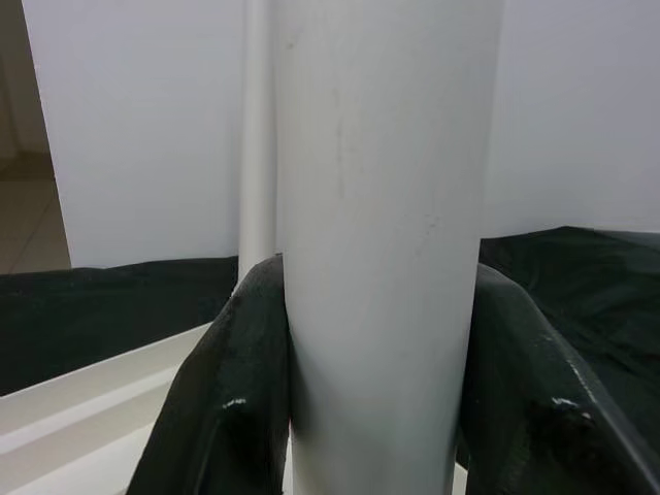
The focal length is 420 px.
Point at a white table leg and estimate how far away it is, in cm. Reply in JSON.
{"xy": [381, 207], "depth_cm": 5.8}
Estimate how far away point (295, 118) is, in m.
0.062
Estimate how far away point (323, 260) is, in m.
0.063
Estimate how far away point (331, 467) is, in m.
0.070
